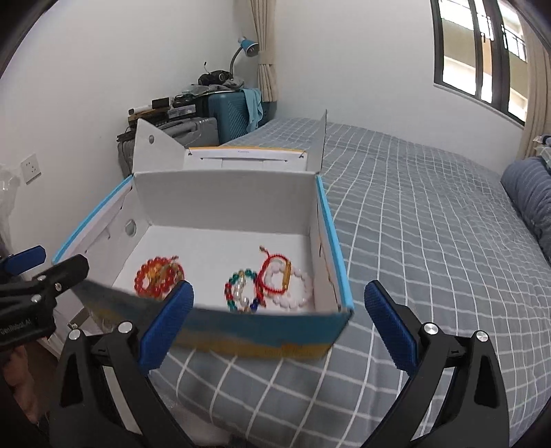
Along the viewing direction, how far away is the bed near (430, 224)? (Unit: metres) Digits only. 0.438
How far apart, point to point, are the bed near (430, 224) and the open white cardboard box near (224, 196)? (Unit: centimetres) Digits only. 48.1
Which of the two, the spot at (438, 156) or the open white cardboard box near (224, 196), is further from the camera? spot at (438, 156)
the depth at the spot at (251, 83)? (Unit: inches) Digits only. 45.3
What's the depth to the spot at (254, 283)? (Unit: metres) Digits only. 0.291
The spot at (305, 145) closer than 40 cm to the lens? no
